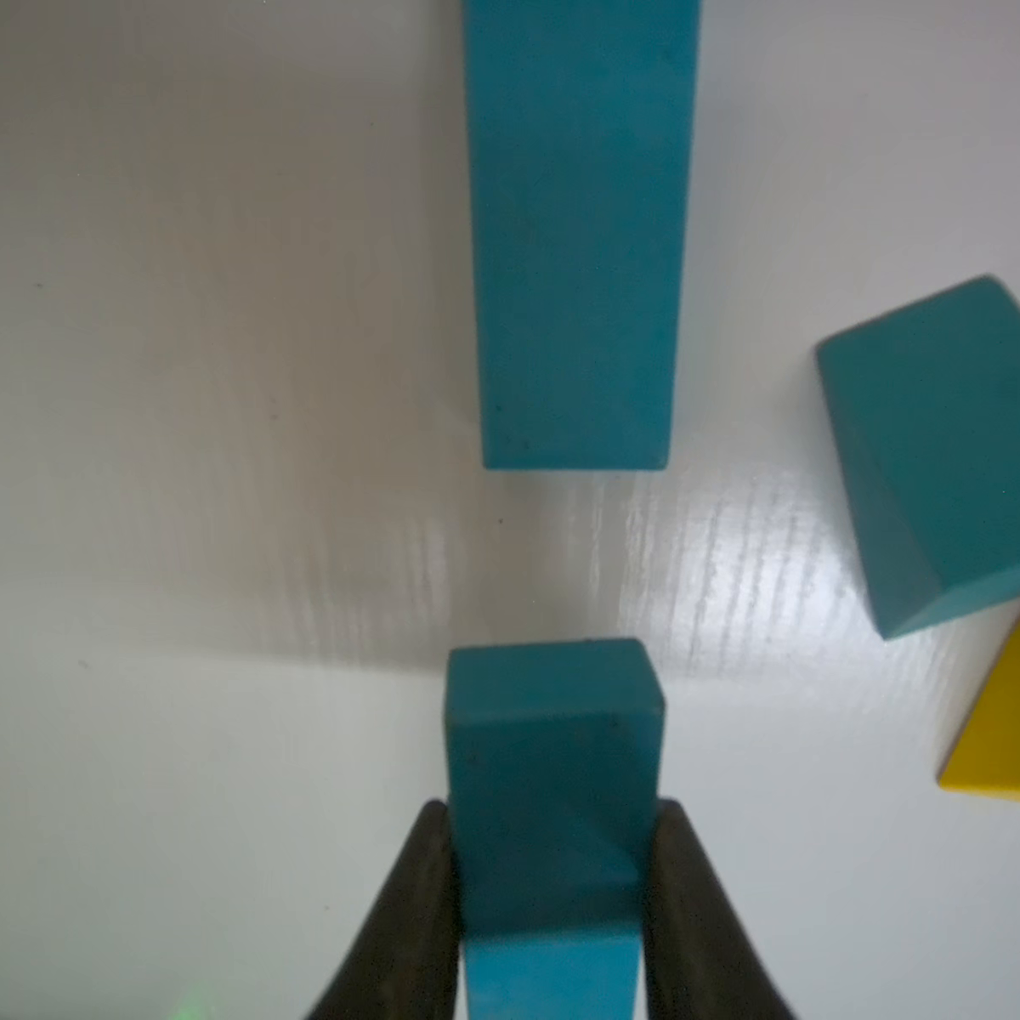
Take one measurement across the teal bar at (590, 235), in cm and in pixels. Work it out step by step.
True span ≈ 2.8 cm
Endpoints: (473, 235), (683, 235)
Span in the image = 683 − 473 = 210 px
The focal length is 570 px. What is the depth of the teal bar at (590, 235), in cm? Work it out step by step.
Depth = focal length × true span / span in the image = 570 × 2.8 / 210 = 7.6 cm
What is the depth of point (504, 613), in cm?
11.3
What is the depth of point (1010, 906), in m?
0.138
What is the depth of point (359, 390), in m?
0.098
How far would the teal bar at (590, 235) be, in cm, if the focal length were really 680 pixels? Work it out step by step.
Depth = focal length × true span / span in the image = 680 × 2.8 / 210 = 9.1 cm
